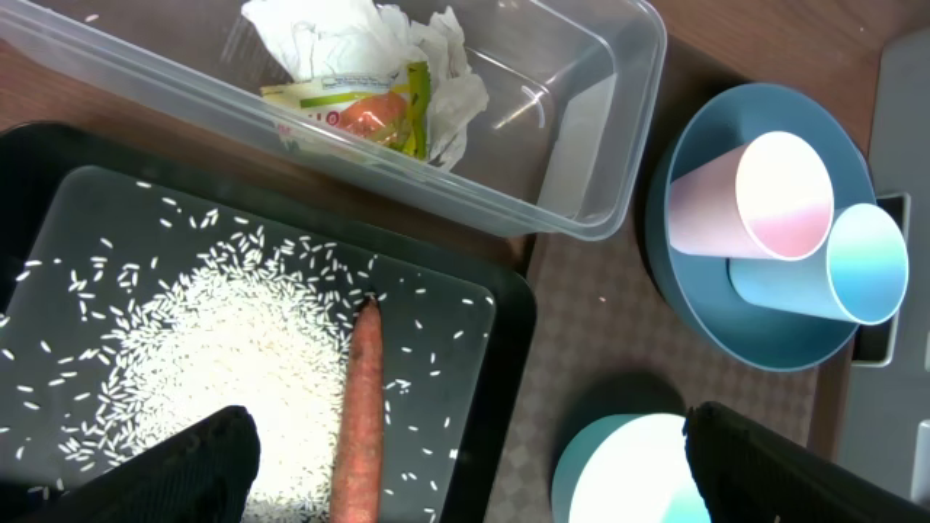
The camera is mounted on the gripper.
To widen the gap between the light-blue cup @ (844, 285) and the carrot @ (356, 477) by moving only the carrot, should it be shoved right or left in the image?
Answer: Left
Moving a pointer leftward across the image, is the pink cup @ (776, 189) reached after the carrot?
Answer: No
